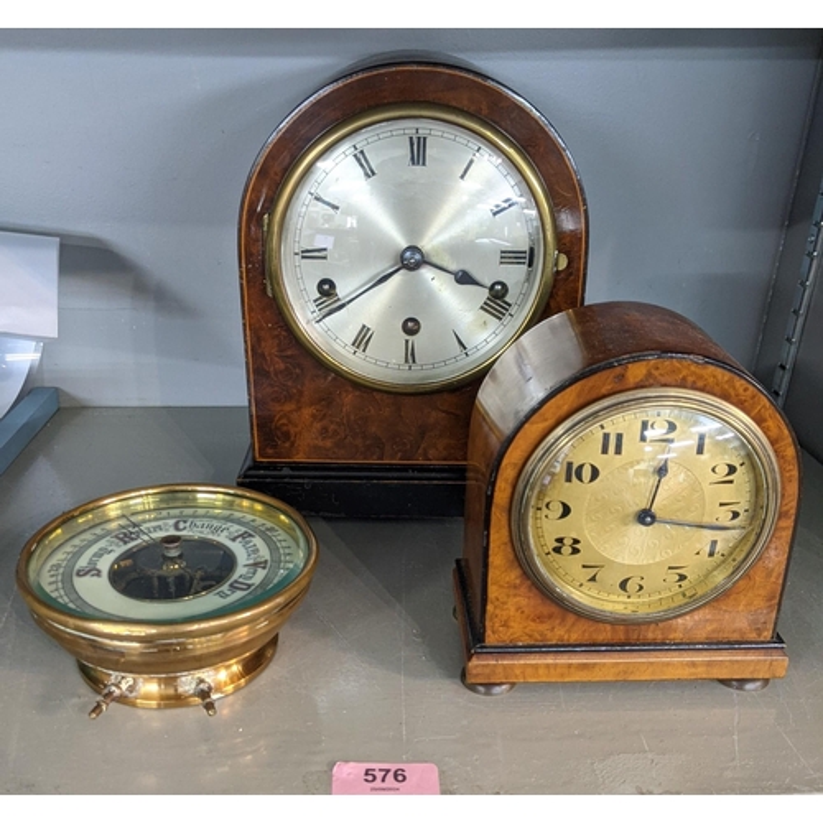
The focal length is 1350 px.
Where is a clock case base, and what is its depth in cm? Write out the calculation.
Position in the image: (609, 659)
Opposite edges: (464, 652), (787, 665)
Size in pixels = sqrt((787 - 464)^2 + (665 - 652)^2) = 323 px
Real size: about 17.2 cm
Depth = focal length * real size / size in pixels = 1350 * 17.2 / 323 = 71.9 cm
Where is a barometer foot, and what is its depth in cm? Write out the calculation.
Position in the image: (176, 683)
Opposite edges: (96, 690), (270, 660)
Size in pixels = sqrt((270 - 96)^2 + (690 - 660)^2) = 177 px
Real size: about 9.3 cm
Depth = focal length * real size / size in pixels = 1350 * 9.3 / 177 = 70.9 cm
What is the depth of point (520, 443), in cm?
68.1
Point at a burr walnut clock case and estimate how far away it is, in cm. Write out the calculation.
Position in the image: (394, 280)
Opposite edges: (318, 511), (466, 69)
Size in pixels = sqrt((466 - 318)^2 + (511 - 69)^2) = 466 px
Real size: about 28.2 cm
Depth = focal length * real size / size in pixels = 1350 * 28.2 / 466 = 81.7 cm
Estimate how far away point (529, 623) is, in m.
0.718
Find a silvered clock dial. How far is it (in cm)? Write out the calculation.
Position in the image: (410, 247)
Opposite edges: (305, 343), (516, 148)
Size in pixels = sqrt((516 - 305)^2 + (343 - 148)^2) = 287 px
Real size: about 17.3 cm
Depth = focal length * real size / size in pixels = 1350 * 17.3 / 287 = 81.4 cm
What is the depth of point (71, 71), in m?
0.932
